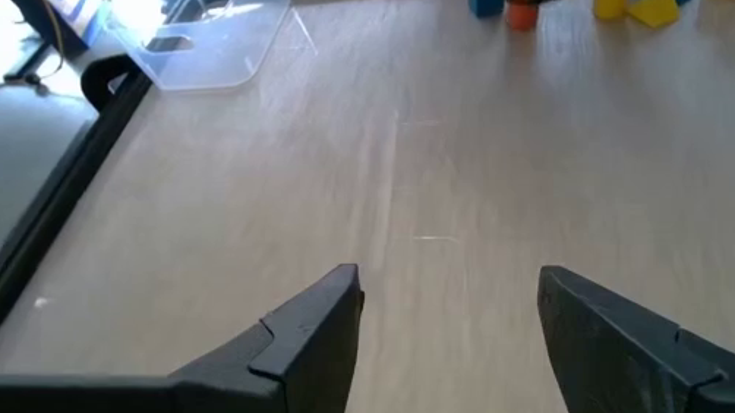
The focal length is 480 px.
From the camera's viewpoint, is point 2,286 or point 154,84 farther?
point 154,84

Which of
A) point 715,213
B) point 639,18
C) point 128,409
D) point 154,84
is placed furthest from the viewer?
point 154,84

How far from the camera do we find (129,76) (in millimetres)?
543

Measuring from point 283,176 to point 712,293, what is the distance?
0.324 m

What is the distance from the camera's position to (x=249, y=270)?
14.22 inches

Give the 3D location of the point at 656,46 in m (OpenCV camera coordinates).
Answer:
(0.259, -0.144, 0.408)

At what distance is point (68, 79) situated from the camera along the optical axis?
2386 millimetres

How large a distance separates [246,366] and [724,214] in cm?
34.8

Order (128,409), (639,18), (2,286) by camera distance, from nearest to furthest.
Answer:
(128,409) → (2,286) → (639,18)

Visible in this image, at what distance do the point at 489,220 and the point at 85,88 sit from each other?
0.466 m

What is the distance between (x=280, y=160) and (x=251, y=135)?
51mm

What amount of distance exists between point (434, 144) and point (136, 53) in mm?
329

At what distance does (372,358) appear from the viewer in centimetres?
29.9

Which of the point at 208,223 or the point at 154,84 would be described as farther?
the point at 154,84

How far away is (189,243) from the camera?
39.1cm

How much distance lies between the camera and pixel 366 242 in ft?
1.157

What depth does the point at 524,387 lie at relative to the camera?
0.267 metres

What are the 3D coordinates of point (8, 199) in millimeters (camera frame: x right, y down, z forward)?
(-1402, -25, 1916)

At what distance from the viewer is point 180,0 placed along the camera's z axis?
0.605 meters

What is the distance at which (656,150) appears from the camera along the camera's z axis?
1.124 feet

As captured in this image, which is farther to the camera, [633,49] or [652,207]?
[633,49]

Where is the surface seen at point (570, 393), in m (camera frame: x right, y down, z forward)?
(0.038, 0.035, 0.087)

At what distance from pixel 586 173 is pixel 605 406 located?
303 millimetres
